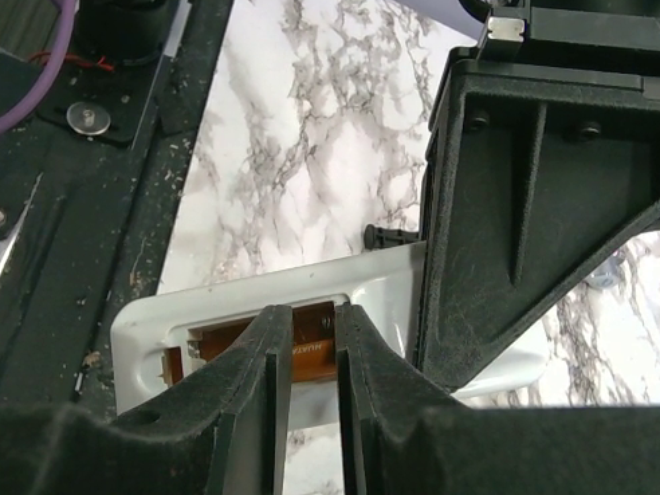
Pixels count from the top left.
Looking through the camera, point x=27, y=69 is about 39.2 cm away.
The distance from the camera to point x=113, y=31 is 39.9 cm.
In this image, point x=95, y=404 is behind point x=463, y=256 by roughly 17.9 cm.
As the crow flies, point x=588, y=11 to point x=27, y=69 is 39.1 cm.
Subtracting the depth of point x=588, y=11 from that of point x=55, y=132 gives 23.2 cm.
